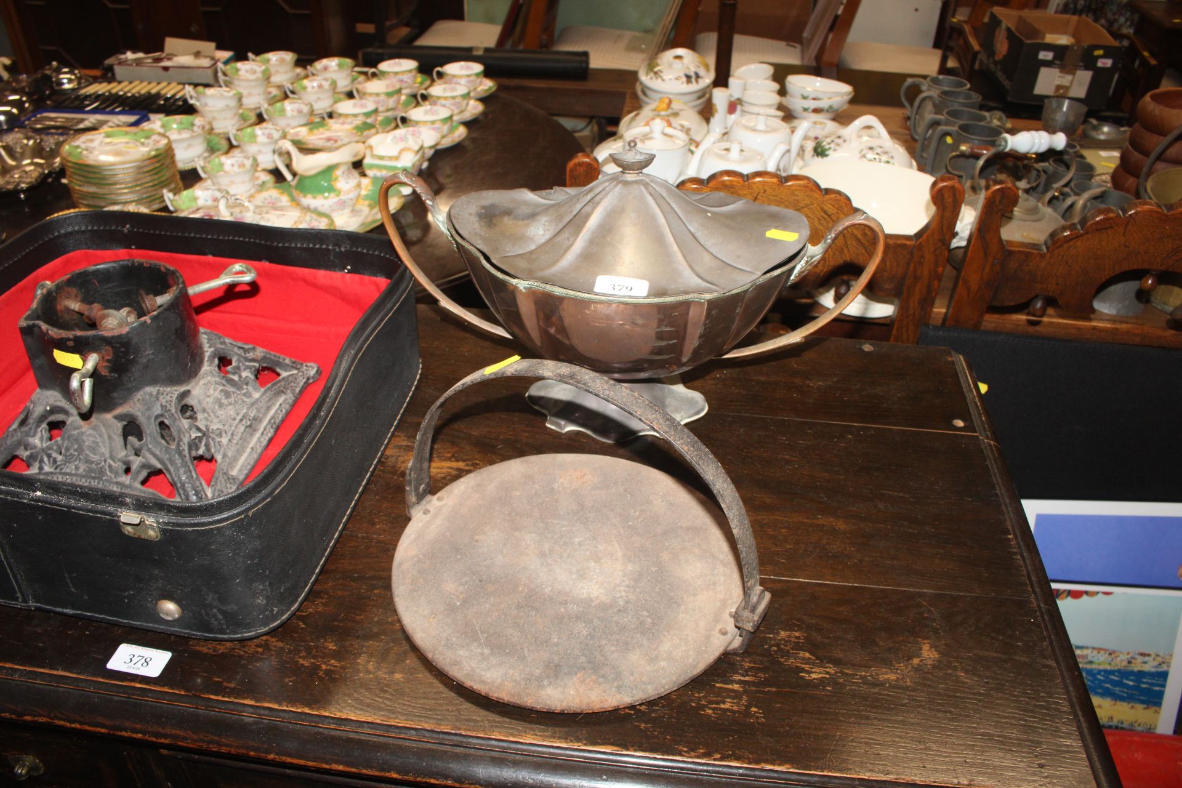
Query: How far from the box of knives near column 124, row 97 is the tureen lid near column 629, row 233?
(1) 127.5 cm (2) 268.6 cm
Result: (1)
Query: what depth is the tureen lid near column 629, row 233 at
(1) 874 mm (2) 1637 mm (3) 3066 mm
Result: (1)
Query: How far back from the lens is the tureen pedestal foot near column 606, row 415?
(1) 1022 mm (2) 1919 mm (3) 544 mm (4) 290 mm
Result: (1)
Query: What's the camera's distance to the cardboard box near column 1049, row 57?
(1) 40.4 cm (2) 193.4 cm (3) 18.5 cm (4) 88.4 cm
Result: (2)
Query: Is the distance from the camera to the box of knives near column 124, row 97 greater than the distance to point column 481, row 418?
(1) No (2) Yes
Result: (2)
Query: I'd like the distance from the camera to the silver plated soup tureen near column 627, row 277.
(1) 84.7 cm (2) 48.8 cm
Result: (1)
